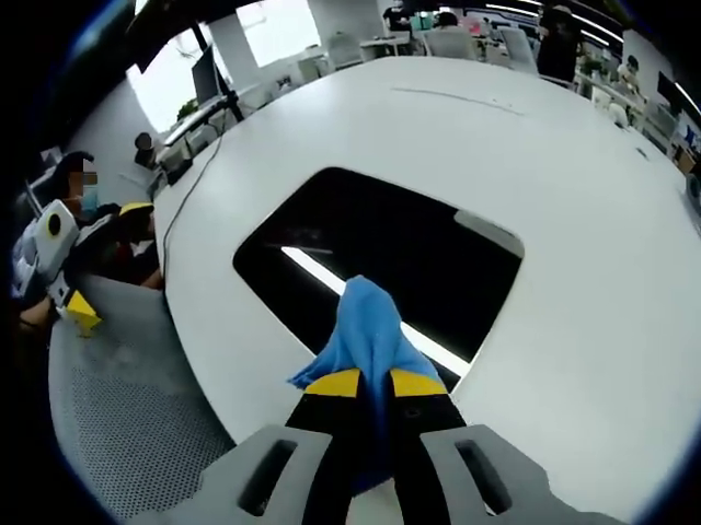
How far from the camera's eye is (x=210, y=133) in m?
2.459

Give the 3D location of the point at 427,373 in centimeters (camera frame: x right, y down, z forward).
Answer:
(3.3, 5.4, 10.6)

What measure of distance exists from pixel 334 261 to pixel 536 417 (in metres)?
0.181

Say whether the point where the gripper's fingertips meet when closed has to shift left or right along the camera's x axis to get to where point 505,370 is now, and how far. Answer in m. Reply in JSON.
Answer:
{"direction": "right", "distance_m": 0.075}

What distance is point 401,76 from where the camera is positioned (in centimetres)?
47.2

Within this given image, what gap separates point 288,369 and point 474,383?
12.0 cm

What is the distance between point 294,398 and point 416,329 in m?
0.092

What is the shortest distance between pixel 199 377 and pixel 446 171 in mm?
305

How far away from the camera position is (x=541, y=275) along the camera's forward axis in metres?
0.134

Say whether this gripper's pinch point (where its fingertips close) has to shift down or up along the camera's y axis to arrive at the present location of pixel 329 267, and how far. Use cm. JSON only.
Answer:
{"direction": "up", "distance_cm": 5.6}

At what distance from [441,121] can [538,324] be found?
0.952 feet

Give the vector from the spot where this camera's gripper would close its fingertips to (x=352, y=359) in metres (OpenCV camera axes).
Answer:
(-0.017, -0.008, -0.015)

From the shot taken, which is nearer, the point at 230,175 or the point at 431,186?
the point at 431,186

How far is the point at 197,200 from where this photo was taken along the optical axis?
316 mm

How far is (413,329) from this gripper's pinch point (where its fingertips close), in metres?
0.027

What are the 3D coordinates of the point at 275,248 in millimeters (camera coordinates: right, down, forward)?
(-79, -17, 196)

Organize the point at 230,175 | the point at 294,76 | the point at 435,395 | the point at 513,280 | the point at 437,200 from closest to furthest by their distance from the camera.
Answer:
the point at 435,395 → the point at 513,280 → the point at 437,200 → the point at 230,175 → the point at 294,76

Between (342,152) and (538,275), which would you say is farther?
(342,152)

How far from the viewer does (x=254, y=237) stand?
0.212 m

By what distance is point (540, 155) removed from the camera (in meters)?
0.201

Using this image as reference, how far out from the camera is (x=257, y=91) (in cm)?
323.2

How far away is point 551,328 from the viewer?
0.374 ft

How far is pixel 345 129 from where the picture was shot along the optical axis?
1.008 feet

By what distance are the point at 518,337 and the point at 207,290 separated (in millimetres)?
270

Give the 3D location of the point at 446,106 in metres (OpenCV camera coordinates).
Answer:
(0.140, -0.272, 0.303)

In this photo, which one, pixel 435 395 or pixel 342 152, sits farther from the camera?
pixel 342 152

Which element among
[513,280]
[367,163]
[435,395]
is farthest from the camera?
[367,163]
